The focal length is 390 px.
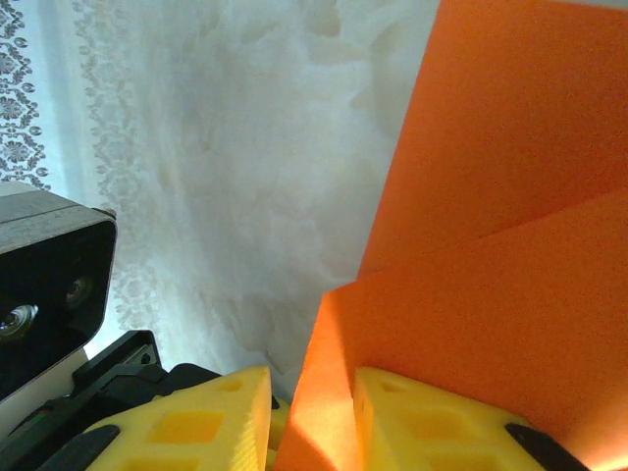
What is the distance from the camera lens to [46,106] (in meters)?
0.56

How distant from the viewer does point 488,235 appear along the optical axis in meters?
0.06

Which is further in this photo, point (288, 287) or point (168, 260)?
point (168, 260)

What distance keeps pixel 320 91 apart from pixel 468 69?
46 mm

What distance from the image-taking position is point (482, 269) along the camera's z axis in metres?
0.06

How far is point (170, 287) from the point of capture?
24.5 cm

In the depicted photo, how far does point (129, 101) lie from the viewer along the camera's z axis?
26.1 cm

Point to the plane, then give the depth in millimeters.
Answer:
[491, 245], 60 millimeters

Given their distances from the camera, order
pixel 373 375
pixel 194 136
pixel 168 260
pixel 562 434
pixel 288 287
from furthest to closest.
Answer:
pixel 168 260, pixel 194 136, pixel 288 287, pixel 373 375, pixel 562 434

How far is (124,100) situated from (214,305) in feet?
0.59

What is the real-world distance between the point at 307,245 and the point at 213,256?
0.08 metres

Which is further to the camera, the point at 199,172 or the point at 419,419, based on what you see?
the point at 199,172

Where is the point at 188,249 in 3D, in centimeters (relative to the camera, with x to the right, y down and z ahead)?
(-6.6, 0.5, 20.4)

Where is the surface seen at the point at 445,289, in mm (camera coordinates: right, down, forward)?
(23, 9, 67)

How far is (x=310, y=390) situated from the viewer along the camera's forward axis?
0.10m

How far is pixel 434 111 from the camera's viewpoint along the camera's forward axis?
0.07 m

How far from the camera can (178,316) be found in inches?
9.45
